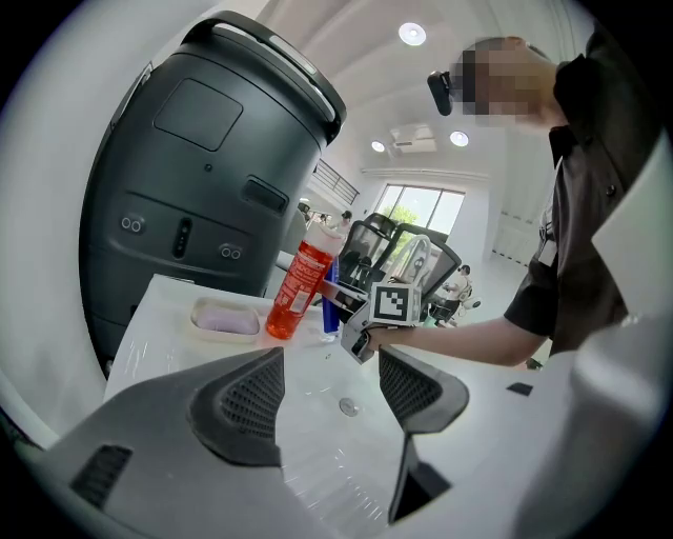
Operator: Depth estimate for pixel [350, 123], please.
Robot: About 4.28 m.
Operator: Depth estimate for pixel [370, 258], please.
Robot: About 1.48 m.
Operator: Depth estimate for pixel [437, 140], please.
Robot: About 3.28 m.
Operator: Depth estimate for the dark grey machine @ [211, 180], please.
Robot: About 0.25 m.
Operator: Depth estimate for pixel [322, 179], please.
Robot: About 5.41 m.
Operator: Depth estimate for pixel [322, 273], please.
Robot: About 0.24 m.
